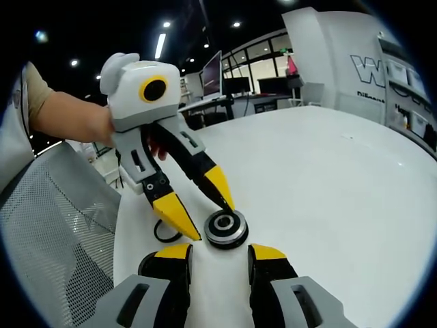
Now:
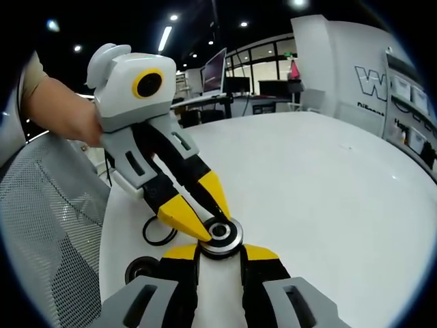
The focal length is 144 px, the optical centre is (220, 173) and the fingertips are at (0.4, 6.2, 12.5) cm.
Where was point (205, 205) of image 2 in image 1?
[211, 197]
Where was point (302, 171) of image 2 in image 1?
[304, 164]
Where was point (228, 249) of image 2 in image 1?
[232, 239]
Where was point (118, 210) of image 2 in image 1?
[130, 212]
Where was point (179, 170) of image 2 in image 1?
[188, 165]
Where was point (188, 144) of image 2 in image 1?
[196, 142]
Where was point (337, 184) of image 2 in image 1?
[339, 173]
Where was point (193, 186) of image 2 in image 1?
[200, 180]
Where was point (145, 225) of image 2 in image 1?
[156, 224]
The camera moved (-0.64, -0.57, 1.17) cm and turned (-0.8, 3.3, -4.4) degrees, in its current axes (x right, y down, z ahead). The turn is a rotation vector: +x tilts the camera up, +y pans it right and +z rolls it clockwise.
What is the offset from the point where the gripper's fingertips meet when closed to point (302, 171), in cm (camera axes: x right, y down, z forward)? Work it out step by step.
Same point in image 1: (304, 164)
Lens distortion: too large to triangulate
Depth ≈ 21.9 cm
Right of the camera ≈ 14.1 cm
Down from the camera ≈ -0.2 cm
From the fingertips = (right, down, depth) - fingertips = (14.1, -0.2, 21.9) - (0.4, 6.2, 12.5) = (13.7, -6.4, 9.4) cm
Is that point where the fingertips would close? no
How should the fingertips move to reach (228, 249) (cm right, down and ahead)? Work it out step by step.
Same point in image 1: (232, 239)
Lens distortion: too large to triangulate
Depth ≈ 10.8 cm
Right of the camera ≈ 0.7 cm
Down from the camera ≈ 6.4 cm
From the fingertips = (right, down, depth) - fingertips = (0.7, 6.4, 10.8) - (0.4, 6.2, 12.5) = (0.3, 0.2, -1.7) cm
Is that point where the fingertips would close? yes
